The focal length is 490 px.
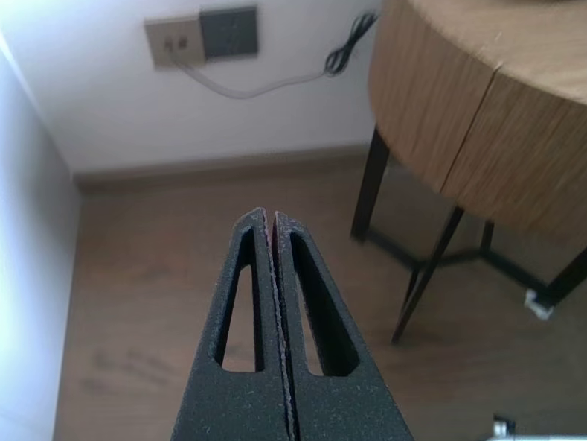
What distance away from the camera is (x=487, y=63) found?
0.38 m

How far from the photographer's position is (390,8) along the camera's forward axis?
46.6 cm

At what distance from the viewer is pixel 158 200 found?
101.4 cm

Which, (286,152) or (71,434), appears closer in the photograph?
(71,434)

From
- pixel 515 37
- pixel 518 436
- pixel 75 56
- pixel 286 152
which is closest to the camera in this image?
pixel 515 37

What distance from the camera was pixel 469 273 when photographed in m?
0.91

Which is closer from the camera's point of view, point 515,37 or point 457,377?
point 515,37

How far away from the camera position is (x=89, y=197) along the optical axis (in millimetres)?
1021

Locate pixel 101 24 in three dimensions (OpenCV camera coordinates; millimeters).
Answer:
(-291, -296, 708)

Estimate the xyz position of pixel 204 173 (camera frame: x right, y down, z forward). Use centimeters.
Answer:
(-19.4, -10.1, 102.9)

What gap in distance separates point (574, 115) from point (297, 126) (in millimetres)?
624

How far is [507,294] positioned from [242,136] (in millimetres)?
561

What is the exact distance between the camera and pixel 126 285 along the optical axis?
0.90m

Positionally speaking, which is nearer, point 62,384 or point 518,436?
point 518,436

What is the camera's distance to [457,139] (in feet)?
1.47

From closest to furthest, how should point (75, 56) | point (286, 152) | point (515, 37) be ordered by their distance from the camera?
point (515, 37)
point (75, 56)
point (286, 152)

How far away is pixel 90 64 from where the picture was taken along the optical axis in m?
0.76

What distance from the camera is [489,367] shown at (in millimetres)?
820

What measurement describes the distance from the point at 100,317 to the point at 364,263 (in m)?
0.51

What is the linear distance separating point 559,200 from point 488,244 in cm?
47.3

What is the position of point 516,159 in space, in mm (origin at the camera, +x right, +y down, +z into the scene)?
(177, -48, 417)

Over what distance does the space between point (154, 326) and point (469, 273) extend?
0.58 metres

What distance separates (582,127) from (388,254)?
22.85 inches
